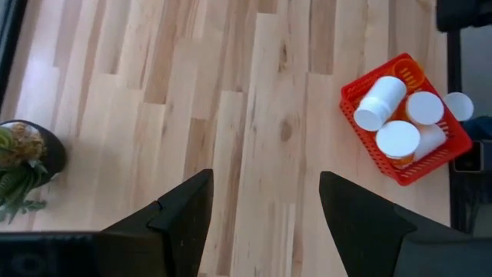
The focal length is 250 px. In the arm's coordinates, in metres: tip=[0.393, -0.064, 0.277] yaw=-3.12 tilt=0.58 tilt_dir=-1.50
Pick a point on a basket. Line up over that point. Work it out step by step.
Basket: pixel (430, 157)
Spot straight below the gripper: (261, 194)
Gap right in the image ≈ 0.232 m
Gap up in the image ≈ 0.048 m
Image right, in the arm's axes = (cos(yaw), sin(yaw)) = (cos(-3.12), sin(-3.12)) = (-1.000, -0.022)
Image up, in the arm's axes = (-sin(yaw), cos(yaw)) = (0.022, -1.000)
Move = gap right · image right + gap up · image up = 0.232 · (-1.000, -0.022) + 0.048 · (0.022, -1.000) = (-0.231, -0.053) m
New position = tip + move = (0.393, -0.064) + (-0.231, -0.053) = (0.162, -0.117) m
Length of the move = √((-0.231)² + (-0.053)²) = 0.237 m
Lined up already (within 0.02 m)? 0.237 ≥ 0.02, so no
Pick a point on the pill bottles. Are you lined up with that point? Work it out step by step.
Pill bottles: pixel (398, 139)
Spot straight below the gripper: (261, 194)
Gap right in the image ≈ 0.162 m
Gap up in the image ≈ 0.062 m
Image right, in the arm's axes = (cos(yaw), sin(yaw)) = (cos(-3.12), sin(-3.12)) = (-1.000, -0.022)
Image up, in the arm's axes = (-sin(yaw), cos(yaw)) = (0.022, -1.000)
Move = gap right · image right + gap up · image up = 0.162 · (-1.000, -0.022) + 0.062 · (0.022, -1.000) = (-0.161, -0.066) m
New position = tip + move = (0.393, -0.064) + (-0.161, -0.066) = (0.232, -0.130) m
Length of the move = √((-0.161)² + (-0.066)²) = 0.174 m
Lined up (within 0.02 m)? 0.174 ≥ 0.02, so no
